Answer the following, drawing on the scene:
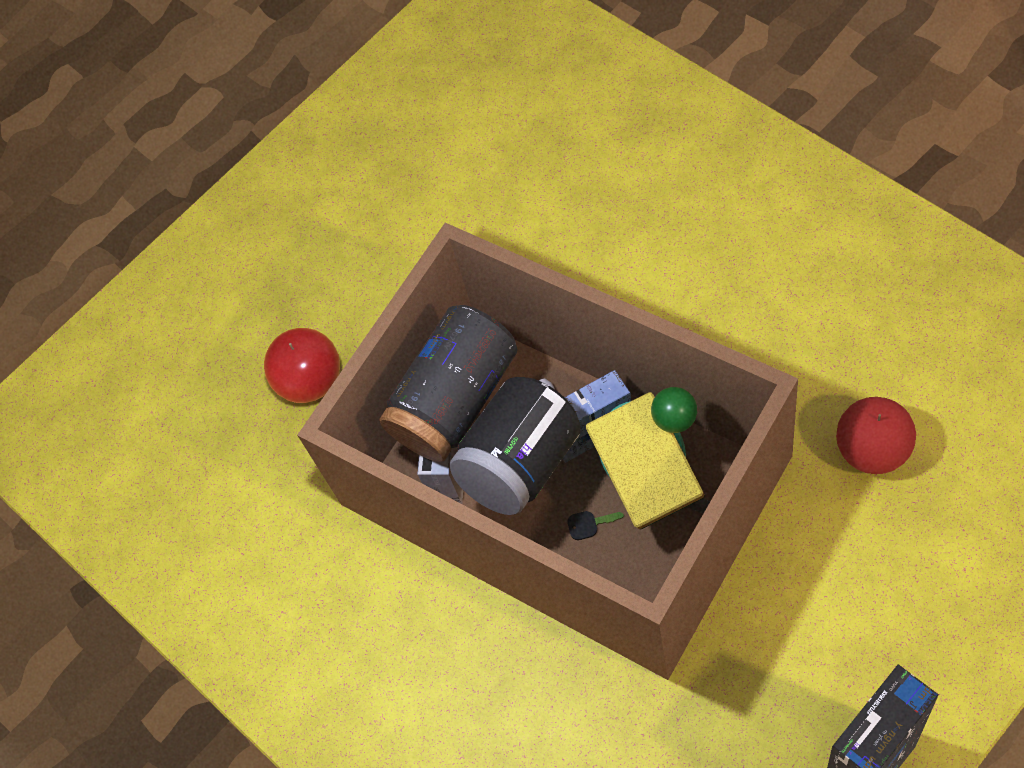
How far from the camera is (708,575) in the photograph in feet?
4.37

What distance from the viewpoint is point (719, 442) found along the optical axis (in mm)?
1478

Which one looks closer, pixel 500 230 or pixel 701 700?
pixel 701 700

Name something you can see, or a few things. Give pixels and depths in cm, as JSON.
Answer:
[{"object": "sponge", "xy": [644, 463], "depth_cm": 137.1}, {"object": "key", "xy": [588, 523], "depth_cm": 145.4}]

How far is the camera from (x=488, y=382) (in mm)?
1394

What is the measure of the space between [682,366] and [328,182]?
53.0 cm

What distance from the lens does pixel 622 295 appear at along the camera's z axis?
61.97 inches

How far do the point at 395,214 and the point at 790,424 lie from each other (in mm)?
538

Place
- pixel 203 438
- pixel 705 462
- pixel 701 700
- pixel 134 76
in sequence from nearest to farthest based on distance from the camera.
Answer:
1. pixel 701 700
2. pixel 705 462
3. pixel 203 438
4. pixel 134 76

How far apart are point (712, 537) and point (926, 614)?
9.84 inches

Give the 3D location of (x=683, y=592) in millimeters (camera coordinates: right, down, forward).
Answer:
(148, 179, 1262)

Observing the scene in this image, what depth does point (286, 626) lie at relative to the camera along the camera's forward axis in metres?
1.46

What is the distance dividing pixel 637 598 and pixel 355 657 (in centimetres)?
33.2

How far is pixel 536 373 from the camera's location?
1.54 meters

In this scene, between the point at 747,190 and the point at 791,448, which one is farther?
the point at 747,190

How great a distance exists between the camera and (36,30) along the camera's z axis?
9.543 feet

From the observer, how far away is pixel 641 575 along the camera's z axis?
1.43 m

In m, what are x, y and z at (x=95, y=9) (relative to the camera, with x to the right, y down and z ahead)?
(-0.827, -0.744, 2.913)
